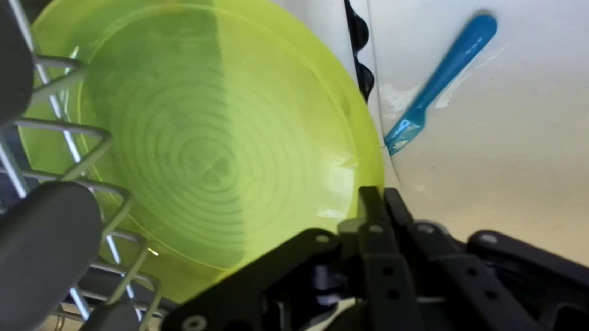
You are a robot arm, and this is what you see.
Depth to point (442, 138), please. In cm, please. 36 centimetres.
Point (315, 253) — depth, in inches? 4 inches.
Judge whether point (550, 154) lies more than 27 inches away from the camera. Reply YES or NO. NO.
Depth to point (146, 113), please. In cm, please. 20 centimetres.
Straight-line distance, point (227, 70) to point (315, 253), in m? 0.10 metres.
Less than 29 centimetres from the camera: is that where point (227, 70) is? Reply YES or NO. YES.
